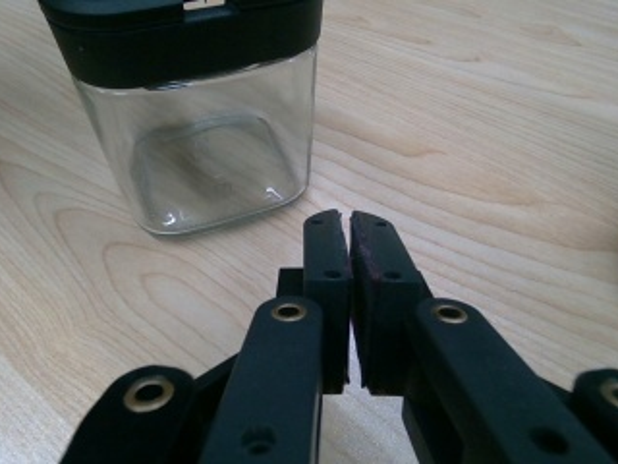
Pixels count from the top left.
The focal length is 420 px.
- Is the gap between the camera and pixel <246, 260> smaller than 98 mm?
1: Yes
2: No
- 2
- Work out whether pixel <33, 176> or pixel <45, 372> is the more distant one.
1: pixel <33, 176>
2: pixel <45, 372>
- 1
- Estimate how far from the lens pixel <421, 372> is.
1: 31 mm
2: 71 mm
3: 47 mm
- 2
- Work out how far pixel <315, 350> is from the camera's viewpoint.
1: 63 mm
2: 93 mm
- 1
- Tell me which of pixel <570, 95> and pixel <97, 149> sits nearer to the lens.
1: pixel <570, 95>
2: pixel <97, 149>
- 2
